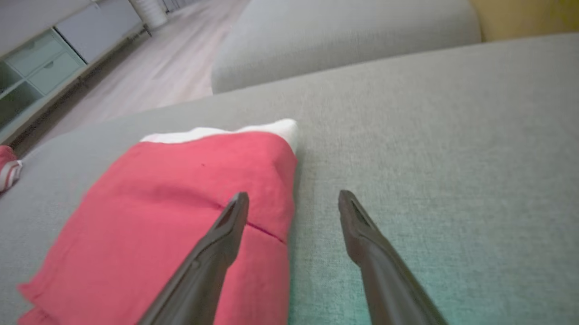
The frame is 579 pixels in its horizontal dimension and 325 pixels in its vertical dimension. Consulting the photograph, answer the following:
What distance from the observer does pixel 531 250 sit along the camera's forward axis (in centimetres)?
10.7

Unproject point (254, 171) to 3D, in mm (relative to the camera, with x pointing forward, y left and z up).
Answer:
(129, 20, 5)

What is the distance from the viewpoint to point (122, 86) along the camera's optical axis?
169.2cm

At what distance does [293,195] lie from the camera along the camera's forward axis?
162 mm

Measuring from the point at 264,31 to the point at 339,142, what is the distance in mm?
428

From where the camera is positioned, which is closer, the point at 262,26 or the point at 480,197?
the point at 480,197

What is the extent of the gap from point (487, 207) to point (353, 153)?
3.46 inches

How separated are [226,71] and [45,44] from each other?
7.045 feet

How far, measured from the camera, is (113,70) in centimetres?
208.5

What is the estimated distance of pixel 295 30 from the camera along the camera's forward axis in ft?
1.466

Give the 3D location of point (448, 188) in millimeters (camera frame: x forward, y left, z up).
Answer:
(137, -98, -5)

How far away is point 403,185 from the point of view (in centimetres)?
14.5

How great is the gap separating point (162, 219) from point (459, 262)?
162 millimetres

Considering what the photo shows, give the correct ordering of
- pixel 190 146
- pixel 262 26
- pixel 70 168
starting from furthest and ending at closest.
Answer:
1. pixel 262 26
2. pixel 70 168
3. pixel 190 146

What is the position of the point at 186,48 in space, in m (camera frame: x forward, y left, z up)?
(1.817, 0.855, 1.096)

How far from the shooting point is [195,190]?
0.127 meters

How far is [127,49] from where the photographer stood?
2455 mm

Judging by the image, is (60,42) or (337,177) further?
(60,42)

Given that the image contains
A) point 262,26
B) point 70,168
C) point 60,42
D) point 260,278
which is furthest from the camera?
point 60,42

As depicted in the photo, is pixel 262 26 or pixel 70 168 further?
pixel 262 26

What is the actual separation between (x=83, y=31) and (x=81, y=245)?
267.3cm

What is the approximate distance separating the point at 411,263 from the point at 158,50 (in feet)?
8.685

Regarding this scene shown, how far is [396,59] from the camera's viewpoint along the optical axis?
0.255m
